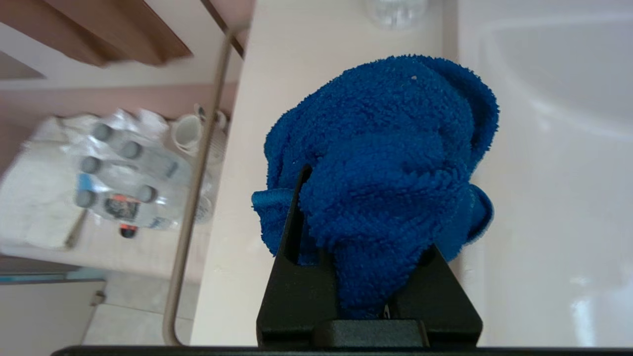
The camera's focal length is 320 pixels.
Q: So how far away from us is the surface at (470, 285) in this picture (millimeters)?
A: approximately 211 mm
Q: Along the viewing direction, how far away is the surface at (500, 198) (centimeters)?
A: approximately 29.3 cm
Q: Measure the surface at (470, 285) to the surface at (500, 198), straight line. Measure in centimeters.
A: approximately 11.9 cm
